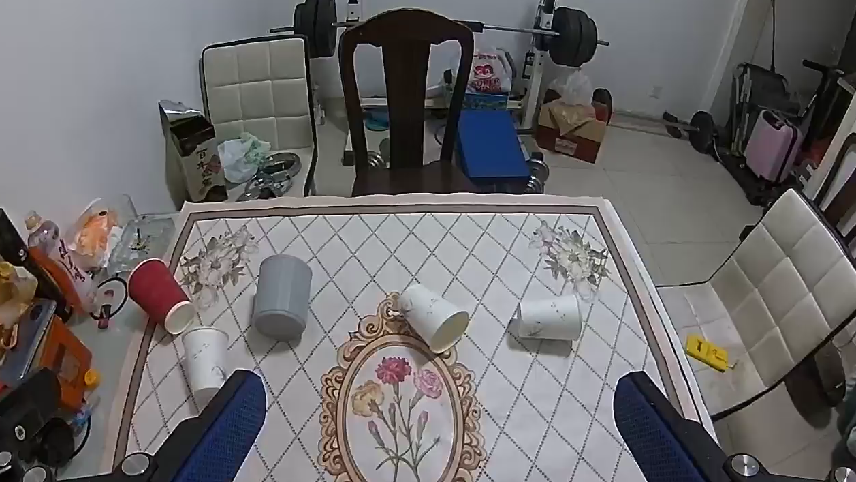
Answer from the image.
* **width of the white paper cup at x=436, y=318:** 6.1 centimeters
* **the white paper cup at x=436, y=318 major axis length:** 10.4 centimeters
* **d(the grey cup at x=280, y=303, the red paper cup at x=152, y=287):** 23.4 centimeters
